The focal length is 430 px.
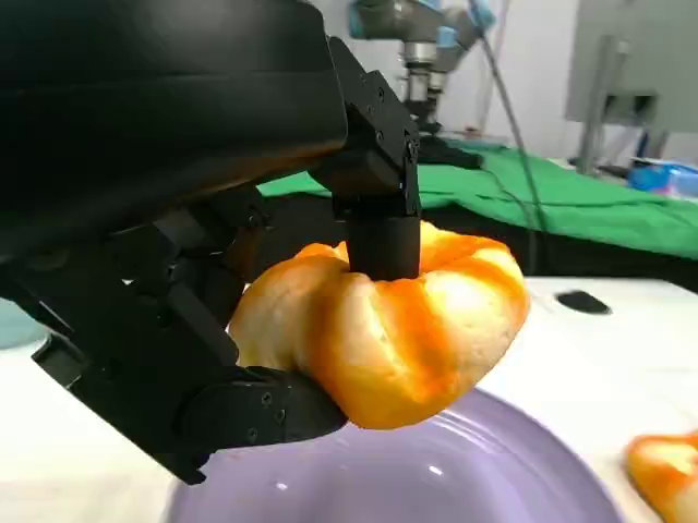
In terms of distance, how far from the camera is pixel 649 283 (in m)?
0.57

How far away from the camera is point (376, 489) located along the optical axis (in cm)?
21.9

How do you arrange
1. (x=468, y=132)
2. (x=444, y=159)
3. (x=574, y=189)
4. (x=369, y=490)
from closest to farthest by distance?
(x=369, y=490)
(x=574, y=189)
(x=444, y=159)
(x=468, y=132)

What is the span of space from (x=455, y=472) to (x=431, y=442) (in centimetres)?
2.2

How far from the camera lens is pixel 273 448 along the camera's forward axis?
23.4 cm

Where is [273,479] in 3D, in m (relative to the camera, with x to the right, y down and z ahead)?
(-0.041, 0.111, 0.217)

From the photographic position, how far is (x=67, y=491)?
8.20 inches

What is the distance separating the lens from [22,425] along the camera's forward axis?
0.807ft

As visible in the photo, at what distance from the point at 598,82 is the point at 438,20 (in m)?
0.44

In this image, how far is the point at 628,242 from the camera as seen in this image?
547mm

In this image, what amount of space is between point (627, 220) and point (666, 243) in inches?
2.22

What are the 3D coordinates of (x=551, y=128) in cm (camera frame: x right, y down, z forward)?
(76.3, -52.7, 165.5)

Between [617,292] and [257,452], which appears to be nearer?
[257,452]

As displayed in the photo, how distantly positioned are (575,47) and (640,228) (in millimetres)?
816

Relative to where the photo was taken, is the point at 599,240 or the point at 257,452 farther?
the point at 599,240

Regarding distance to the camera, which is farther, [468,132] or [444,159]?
[468,132]

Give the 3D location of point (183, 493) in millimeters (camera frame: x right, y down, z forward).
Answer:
(-76, 103, 190)

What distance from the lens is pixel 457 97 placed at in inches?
62.82

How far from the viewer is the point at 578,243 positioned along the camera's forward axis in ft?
1.81

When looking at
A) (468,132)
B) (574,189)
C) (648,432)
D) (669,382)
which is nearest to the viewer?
(648,432)

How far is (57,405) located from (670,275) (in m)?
0.70

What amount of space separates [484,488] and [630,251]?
47.6 cm

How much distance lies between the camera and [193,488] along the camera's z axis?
0.643 ft
